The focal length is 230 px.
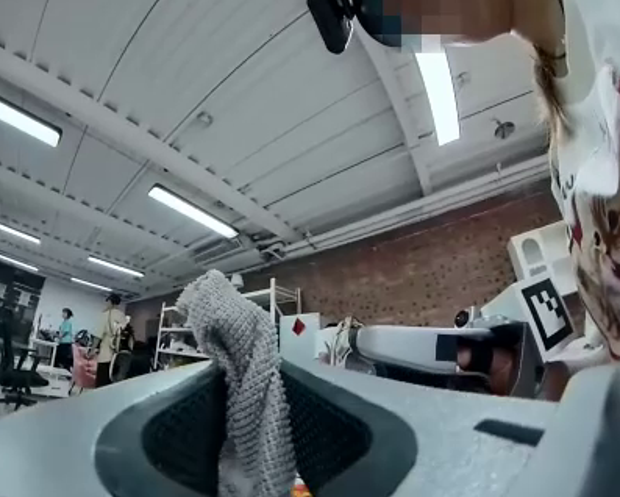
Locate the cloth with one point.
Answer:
[247,394]

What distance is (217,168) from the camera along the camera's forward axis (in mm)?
2421

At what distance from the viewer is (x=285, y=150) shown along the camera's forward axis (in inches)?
91.98

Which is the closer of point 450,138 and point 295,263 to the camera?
point 450,138

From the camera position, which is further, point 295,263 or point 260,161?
point 295,263

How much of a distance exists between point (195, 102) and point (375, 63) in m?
1.453

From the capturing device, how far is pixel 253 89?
1678 millimetres

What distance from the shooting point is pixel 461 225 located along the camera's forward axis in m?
2.775

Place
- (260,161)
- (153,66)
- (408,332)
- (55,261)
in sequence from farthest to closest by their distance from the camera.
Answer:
(55,261)
(260,161)
(153,66)
(408,332)

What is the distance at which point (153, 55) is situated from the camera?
120.0cm

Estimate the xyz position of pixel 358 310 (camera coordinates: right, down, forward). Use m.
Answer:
(0.642, 0.796, 3.097)

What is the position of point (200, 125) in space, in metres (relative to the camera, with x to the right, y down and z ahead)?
(-0.975, -1.167, 1.886)

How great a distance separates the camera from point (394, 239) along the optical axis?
317.0 centimetres

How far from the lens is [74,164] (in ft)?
6.124

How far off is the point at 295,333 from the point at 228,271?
7.741 ft

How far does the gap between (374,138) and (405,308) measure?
6.345 feet

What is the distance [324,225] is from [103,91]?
3276 millimetres

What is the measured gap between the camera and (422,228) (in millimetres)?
3012
